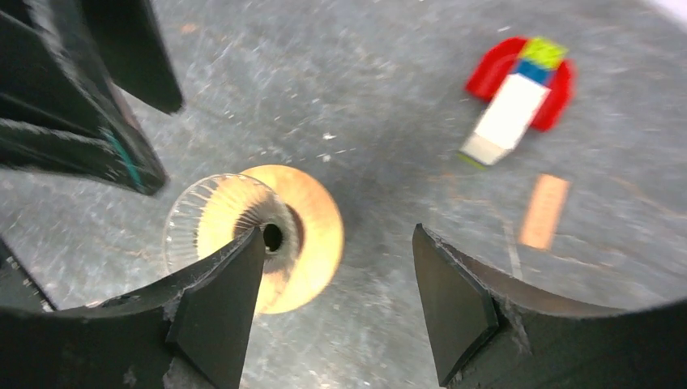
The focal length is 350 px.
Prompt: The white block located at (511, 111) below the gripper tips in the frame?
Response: No

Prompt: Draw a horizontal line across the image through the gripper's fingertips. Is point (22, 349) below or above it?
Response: Below

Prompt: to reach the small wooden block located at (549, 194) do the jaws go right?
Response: Yes

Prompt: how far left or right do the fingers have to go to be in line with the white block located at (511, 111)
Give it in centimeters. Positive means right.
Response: +14.8

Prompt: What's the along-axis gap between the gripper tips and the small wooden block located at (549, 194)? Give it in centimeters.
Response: 13.9

